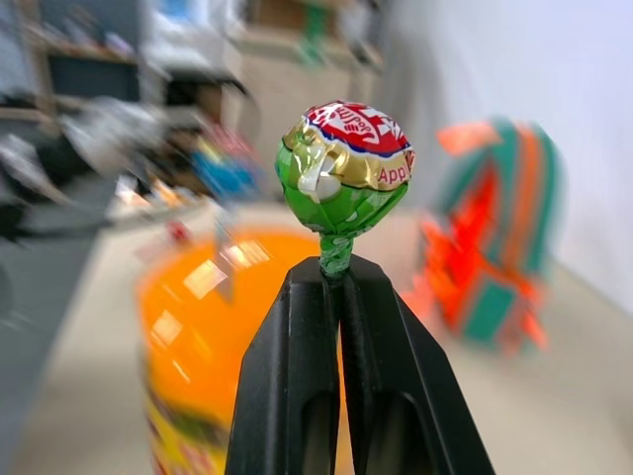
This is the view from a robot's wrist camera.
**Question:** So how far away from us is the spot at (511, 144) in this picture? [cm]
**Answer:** 44.2 cm

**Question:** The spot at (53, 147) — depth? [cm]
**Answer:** 35.4 cm

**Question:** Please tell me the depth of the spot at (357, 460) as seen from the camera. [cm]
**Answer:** 6.5 cm

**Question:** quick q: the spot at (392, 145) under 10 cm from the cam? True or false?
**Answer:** True

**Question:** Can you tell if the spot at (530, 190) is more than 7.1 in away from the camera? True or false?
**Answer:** True

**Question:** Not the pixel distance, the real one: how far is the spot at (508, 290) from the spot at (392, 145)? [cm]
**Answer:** 43.7 cm

